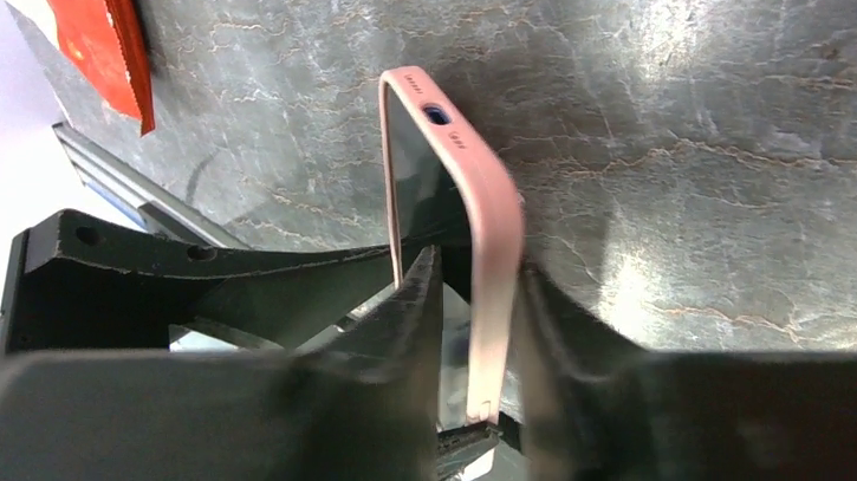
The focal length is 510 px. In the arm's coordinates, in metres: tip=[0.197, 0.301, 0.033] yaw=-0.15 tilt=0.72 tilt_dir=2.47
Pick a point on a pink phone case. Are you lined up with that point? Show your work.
Pink phone case: at (484, 182)
Spot straight below the gripper: (529, 217)
Gap right in the image ≈ 0.010 m (measured in the arm's xy plane; from this camera angle, the point appears left of the landing spot)
Gap up in the image ≈ 0.034 m
Image right, in the arm's axes = (cos(yaw), sin(yaw)) = (cos(-0.15), sin(-0.15)) = (0.989, -0.149)
Image up, in the arm's axes = (-sin(yaw), cos(yaw)) = (0.149, 0.989)
Move = gap right · image right + gap up · image up = 0.010 · (0.989, -0.149) + 0.034 · (0.149, 0.989) = (0.015, 0.032) m
Target = tip + move = (0.197, 0.301) + (0.015, 0.032) = (0.212, 0.333) m
Distance to move = √(0.015² + 0.032²) = 0.035 m
Lined up (within 0.02 m)? 0.035 ≥ 0.02, so no
